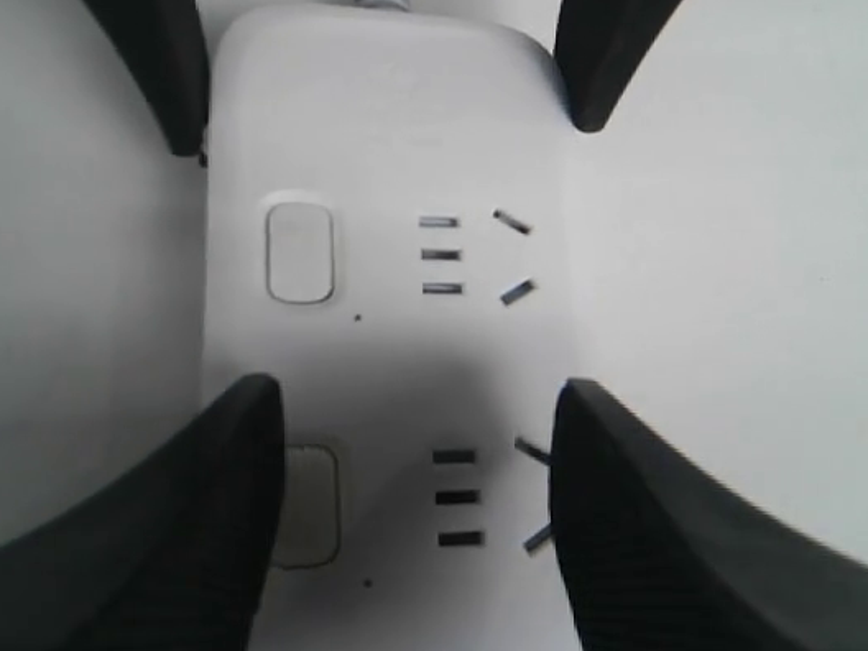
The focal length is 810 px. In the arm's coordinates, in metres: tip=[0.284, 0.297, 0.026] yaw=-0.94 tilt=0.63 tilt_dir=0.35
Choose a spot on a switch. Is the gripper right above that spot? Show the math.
Switch: at (301, 278)
Where the gripper would land: (396, 477)
Offset right in the picture ≈ -0.018 m
Offset up in the picture ≈ 0.033 m
Picture right, in the arm's axes = (cos(yaw), sin(yaw)) = (cos(-0.94), sin(-0.94)) = (0.590, -0.808)
Picture up, in the arm's axes = (-sin(yaw), cos(yaw)) = (0.808, 0.590)
Move = offset right · picture right + offset up · picture up = -0.018 · (0.590, -0.808) + 0.033 · (0.808, 0.590) = (0.016, 0.034) m
Goal = tip + move = (0.284, 0.297) + (0.016, 0.034) = (0.300, 0.331) m
Length of the move = √(0.016² + 0.034²) = 0.038 m
Lined up (within 0.02 m)? 0.038 ≥ 0.02, so no
